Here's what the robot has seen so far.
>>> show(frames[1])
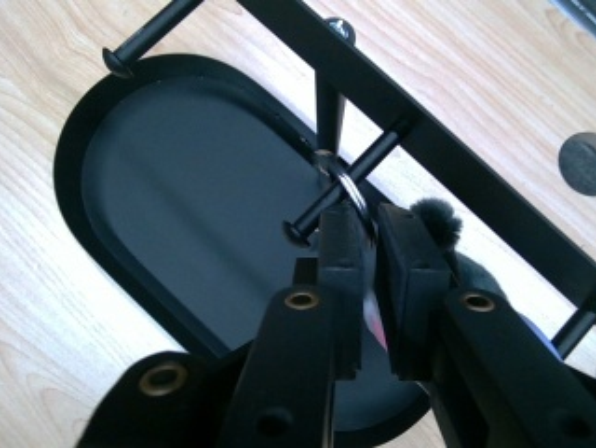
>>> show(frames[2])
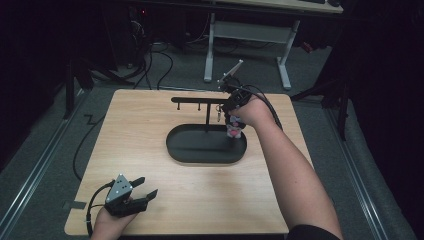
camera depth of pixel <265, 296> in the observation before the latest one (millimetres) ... 281
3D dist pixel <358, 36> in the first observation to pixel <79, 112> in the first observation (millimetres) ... 204
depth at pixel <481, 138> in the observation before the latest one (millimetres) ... 291
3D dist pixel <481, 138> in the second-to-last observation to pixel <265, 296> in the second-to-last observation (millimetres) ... 195
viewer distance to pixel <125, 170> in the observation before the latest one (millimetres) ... 297
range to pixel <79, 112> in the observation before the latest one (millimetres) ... 275
